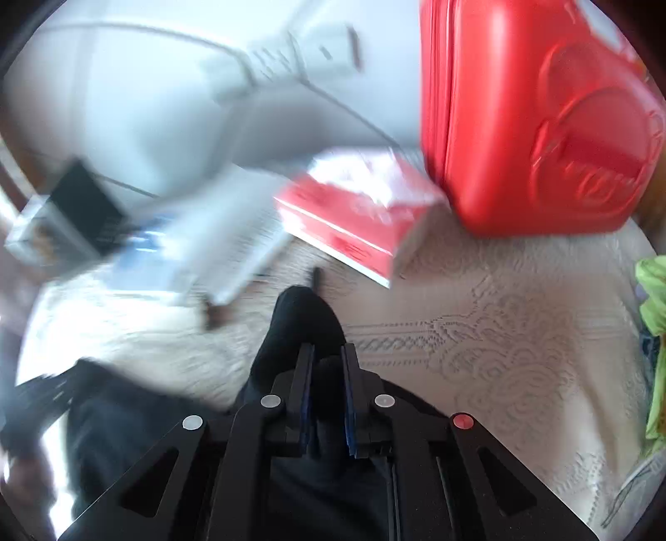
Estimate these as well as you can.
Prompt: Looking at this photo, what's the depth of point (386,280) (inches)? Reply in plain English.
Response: Close to 8.3 inches.

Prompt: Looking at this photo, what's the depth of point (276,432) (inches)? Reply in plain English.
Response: Close to 2.6 inches.

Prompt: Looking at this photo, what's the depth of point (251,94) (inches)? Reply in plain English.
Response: Close to 13.8 inches.

